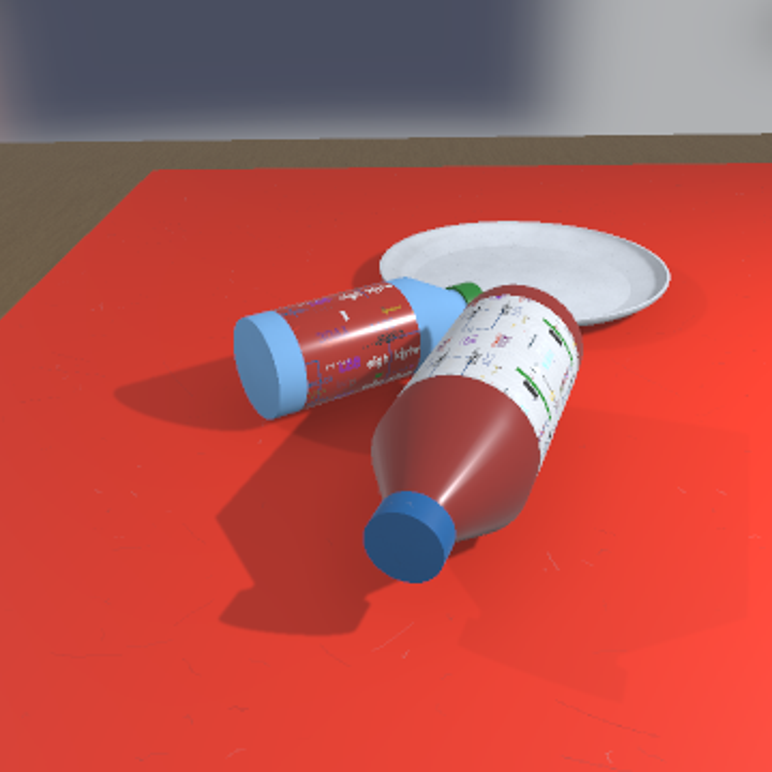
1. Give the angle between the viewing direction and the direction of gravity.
Approximately 62°.
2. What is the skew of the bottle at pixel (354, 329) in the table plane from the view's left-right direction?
Approximately 34°.
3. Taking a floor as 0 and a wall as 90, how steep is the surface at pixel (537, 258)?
Approximately 0°.
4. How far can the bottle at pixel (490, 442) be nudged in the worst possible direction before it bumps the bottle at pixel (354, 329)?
Approximately 1 cm.
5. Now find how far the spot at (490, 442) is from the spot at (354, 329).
Approximately 14 cm.
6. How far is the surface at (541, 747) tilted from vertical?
Approximately 90°.
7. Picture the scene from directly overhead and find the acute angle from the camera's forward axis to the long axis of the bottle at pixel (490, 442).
Approximately 21°.
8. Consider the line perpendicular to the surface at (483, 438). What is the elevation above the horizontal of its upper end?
Approximately 45°.
